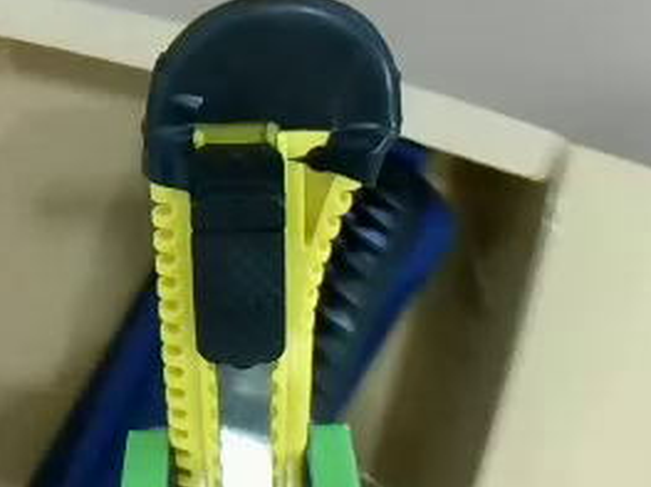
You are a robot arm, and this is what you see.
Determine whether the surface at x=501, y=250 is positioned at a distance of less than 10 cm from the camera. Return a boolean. false
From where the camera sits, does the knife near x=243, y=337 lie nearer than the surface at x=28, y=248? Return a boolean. true
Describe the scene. Two green gripper tips are at the bottom of the view, on either side of a yellow and black utility knife. Behind it, a blurry blue object with a dark ridged part lies in a beige box-like container. A plain grey surface shows beyond the container's edge.
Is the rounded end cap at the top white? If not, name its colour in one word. Black
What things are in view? A yellow and black utility knife, a blue object with a dark ridged part, two green gripper tips and a beige box-like container.
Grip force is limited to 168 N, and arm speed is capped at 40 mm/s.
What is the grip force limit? 168 N
